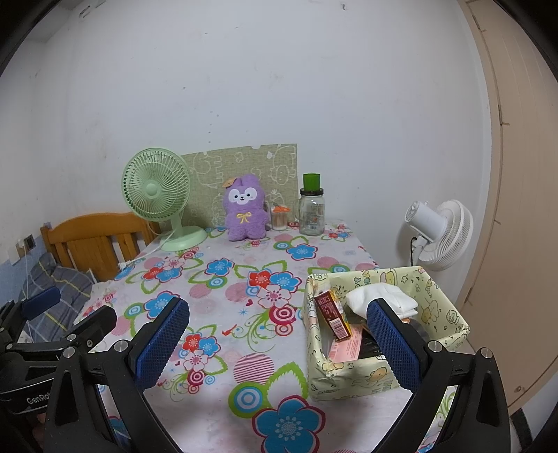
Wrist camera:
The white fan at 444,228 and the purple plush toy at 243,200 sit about 72.1 centimeters from each other.
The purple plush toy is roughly 12.4 centimeters across.
